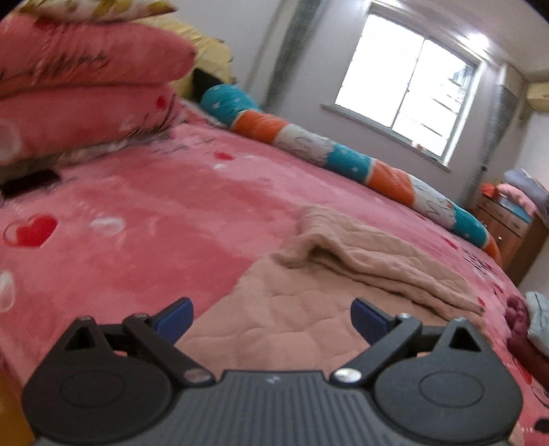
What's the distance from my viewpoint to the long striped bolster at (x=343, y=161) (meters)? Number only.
1.08
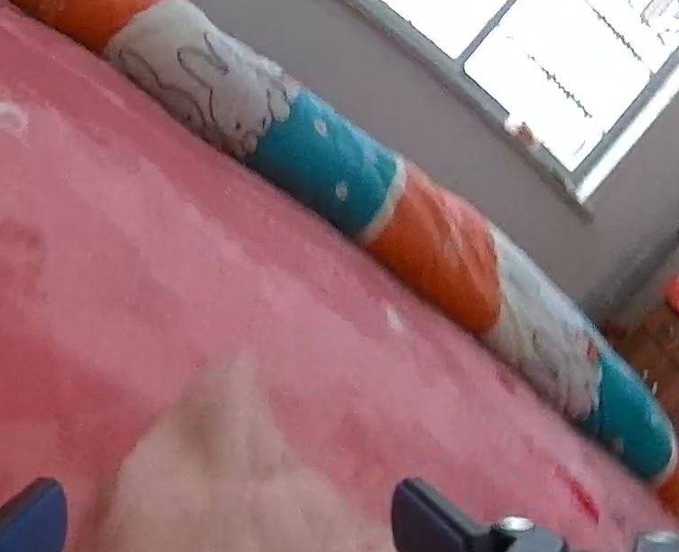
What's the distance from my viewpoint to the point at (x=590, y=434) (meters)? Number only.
1.07
